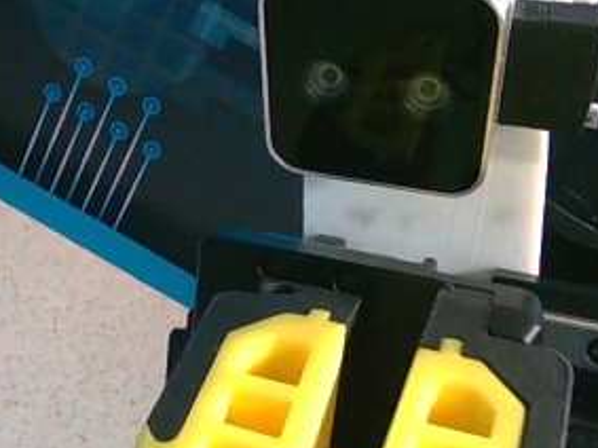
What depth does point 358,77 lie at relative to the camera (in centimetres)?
15.1

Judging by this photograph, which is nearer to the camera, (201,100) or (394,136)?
(394,136)

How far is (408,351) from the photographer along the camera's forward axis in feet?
0.54

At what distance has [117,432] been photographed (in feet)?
1.96

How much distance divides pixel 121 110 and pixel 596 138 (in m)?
0.61

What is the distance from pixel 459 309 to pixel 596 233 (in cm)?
9.4

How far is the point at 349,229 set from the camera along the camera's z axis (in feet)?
0.59

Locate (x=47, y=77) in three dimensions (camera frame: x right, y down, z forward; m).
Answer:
(-0.240, -0.140, 0.775)

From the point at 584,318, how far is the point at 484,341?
36 mm

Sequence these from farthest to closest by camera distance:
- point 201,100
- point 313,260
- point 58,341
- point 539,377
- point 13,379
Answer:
point 201,100 → point 58,341 → point 13,379 → point 313,260 → point 539,377

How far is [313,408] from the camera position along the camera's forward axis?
13.2cm

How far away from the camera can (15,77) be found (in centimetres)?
78.1

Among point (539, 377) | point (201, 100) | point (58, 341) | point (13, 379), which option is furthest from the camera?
point (201, 100)

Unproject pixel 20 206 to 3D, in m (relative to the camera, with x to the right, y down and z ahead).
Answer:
(-0.266, -0.017, 0.780)

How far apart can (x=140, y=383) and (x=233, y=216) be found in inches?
8.00

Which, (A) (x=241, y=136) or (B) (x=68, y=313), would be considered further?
(A) (x=241, y=136)

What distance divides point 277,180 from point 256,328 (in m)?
0.62

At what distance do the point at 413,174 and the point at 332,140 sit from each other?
0.66 inches

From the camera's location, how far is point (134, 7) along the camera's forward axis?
0.73 meters

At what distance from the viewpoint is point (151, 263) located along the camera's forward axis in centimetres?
80.8

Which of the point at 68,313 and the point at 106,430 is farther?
the point at 68,313

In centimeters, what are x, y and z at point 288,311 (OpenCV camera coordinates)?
(-0.2, 1.6, 15.3)

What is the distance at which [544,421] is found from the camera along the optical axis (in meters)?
0.13
